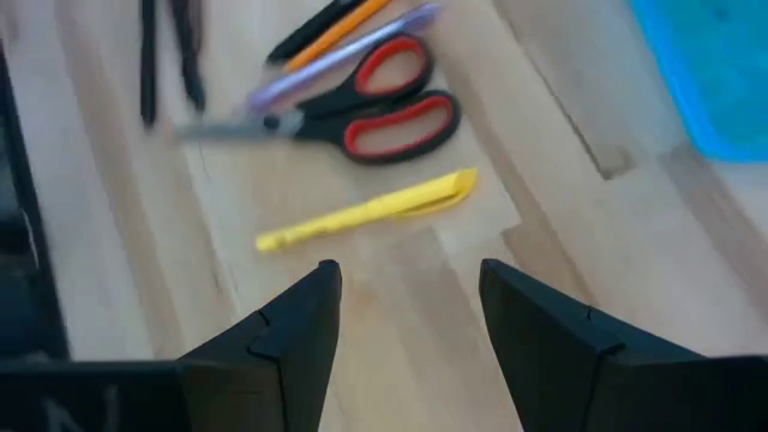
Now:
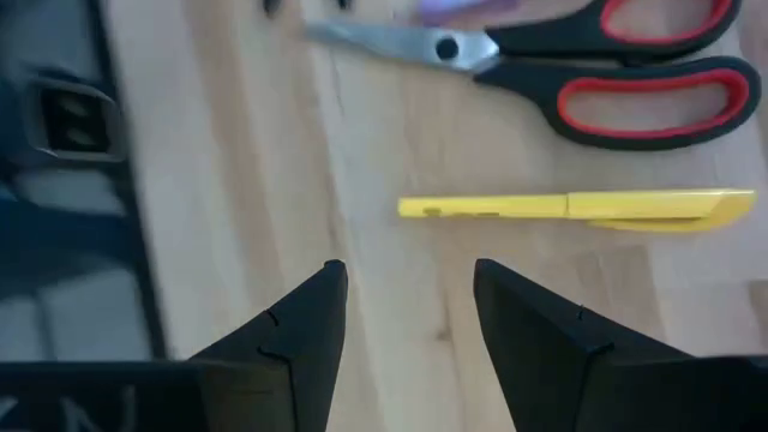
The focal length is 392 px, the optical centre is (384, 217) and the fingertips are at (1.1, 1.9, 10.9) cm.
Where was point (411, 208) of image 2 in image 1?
[265, 242]
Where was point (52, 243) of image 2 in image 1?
out of view
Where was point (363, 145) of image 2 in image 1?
[228, 205]
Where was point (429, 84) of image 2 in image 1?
[266, 150]
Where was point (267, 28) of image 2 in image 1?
[150, 139]
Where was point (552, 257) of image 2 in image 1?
[373, 253]
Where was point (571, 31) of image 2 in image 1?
[344, 94]
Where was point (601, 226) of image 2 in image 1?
[397, 219]
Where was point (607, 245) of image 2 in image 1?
[407, 233]
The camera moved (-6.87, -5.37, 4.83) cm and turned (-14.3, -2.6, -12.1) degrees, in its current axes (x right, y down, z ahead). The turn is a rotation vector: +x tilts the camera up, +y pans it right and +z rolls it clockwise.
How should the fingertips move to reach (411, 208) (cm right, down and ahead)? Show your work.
In image 1: (265, 242)
Lens distortion: small
Without the rotation = (265, 242) rotated by (14.3, 2.6, 12.1) degrees = (289, 120)
Disparity in x = 289 - 411 = -122 px
Pixels from centre = 289 - 384 = -95 px
Depth = (focal length * move right - pixels from centre * move ahead) / disparity = (392 * (-6.87) - (-95) * 4.83) / (-122) = (-2693.04 - (-458.85)) / (-122) = -2234.19 / (-122) = 18.3 cm
Right of the camera = (x - centre x) * depth / focal length = (411 - 384) * 18.3 / 392 = 1.3 cm
Down from the camera = (y - centre y) * depth / focal length = (208 - 217) * 18.3 / 392 = -0.4 cm
Offset = (right, down, depth) - fingertips = (1.3, -0.4, 18.3) - (1.1, 1.9, 10.9) = (0.2, -2.3, 7.4) cm
Between the fingers? no
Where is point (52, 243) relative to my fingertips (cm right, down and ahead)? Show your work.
In image 1: out of view, so can't triangulate
Depth by eye: about 23.6 cm
Right of the camera: about -20.3 cm
Down from the camera: about 1.6 cm
Offset = (right, down, depth) - fingertips = (-20.3, 1.6, 23.6) - (1.1, 1.9, 10.9) = (-21.4, -0.3, 12.7) cm
Between the fingers? no
